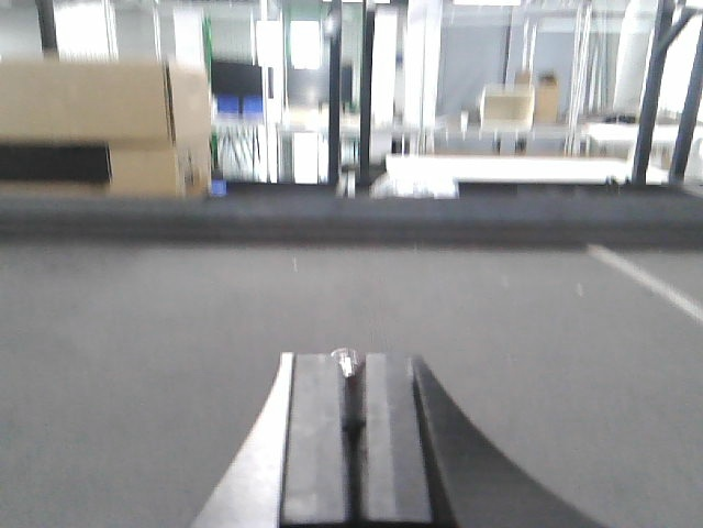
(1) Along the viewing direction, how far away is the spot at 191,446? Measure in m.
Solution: About 0.395 m
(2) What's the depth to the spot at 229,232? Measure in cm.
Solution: About 91.1 cm
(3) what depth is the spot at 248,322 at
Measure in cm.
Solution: About 60.4 cm
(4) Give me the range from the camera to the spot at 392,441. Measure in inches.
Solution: About 3.4 in
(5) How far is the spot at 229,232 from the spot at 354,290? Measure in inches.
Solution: About 12.1 in
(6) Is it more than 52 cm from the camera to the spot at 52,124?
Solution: Yes
